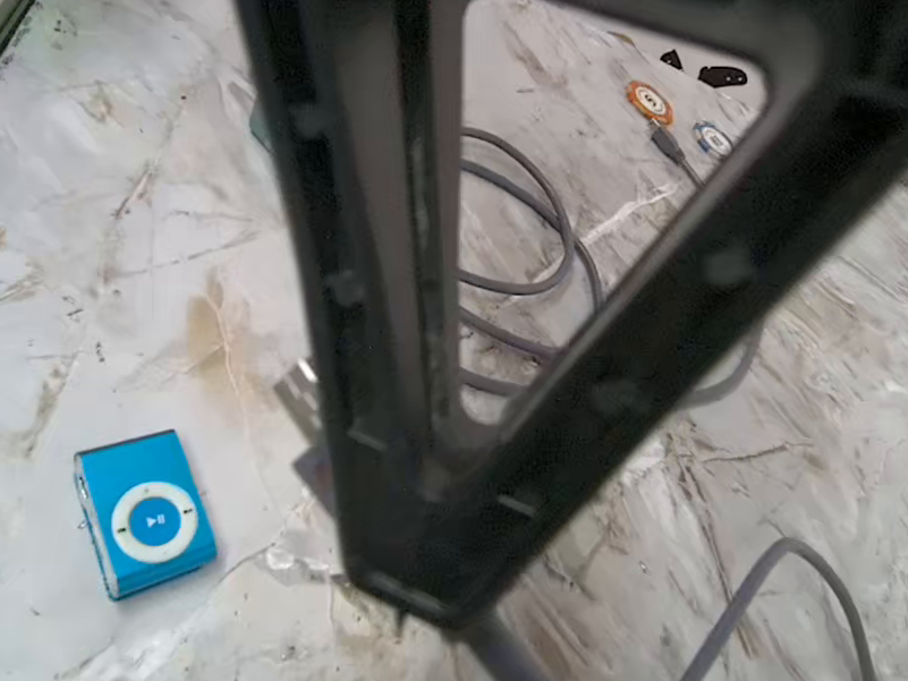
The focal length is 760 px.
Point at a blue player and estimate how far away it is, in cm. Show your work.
Location: (146, 513)
Opposite edges: (125, 439), (168, 583)
Apparent size = √((168 − 125)² + (583 − 439)²) = 150 px
Real size ≈ 4.1 cm
Depth = focal length × real size / apparent size = 760 × 4.1 / 150 = 20.8 cm
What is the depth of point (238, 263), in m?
0.297
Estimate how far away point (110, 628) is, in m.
0.206
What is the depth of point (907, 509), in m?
0.420
